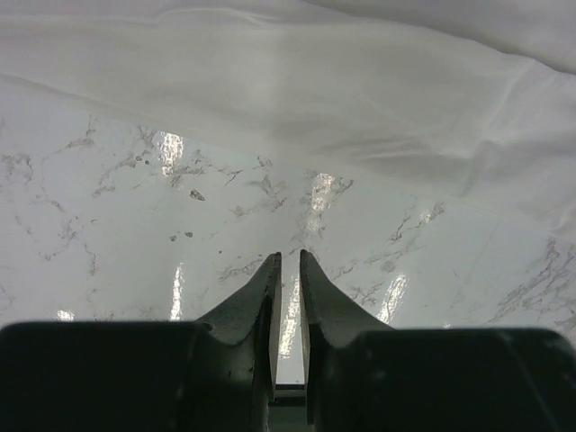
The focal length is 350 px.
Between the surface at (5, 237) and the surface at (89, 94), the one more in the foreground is the surface at (89, 94).
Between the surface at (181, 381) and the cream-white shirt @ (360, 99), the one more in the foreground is the surface at (181, 381).
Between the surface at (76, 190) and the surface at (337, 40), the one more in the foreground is the surface at (337, 40).
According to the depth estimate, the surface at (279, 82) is 0.209 m from the camera.
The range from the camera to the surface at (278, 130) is 0.225 m.
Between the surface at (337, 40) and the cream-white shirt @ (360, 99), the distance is 0.037 m.
